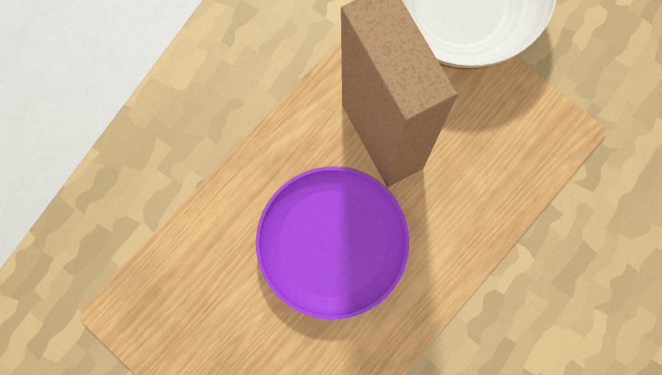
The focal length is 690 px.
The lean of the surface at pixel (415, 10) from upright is 61 degrees.
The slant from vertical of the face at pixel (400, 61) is 90 degrees.
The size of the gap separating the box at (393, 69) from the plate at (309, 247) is 0.5 cm.
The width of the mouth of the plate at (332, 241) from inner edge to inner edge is 14.1 cm.
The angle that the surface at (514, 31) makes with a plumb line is 55 degrees.
